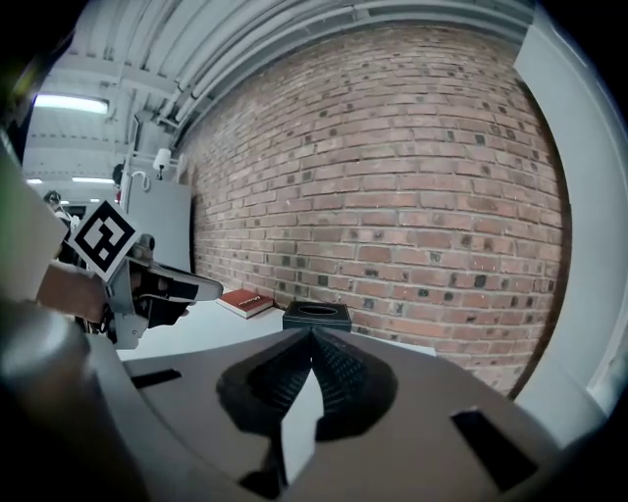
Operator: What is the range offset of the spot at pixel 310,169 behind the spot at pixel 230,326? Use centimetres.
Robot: 7.9
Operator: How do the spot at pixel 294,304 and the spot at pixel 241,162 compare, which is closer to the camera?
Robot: spot at pixel 294,304
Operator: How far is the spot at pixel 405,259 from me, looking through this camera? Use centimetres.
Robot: 41.8
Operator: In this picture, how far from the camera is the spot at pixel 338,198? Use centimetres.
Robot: 50.3
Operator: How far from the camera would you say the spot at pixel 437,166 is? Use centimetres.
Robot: 34.6
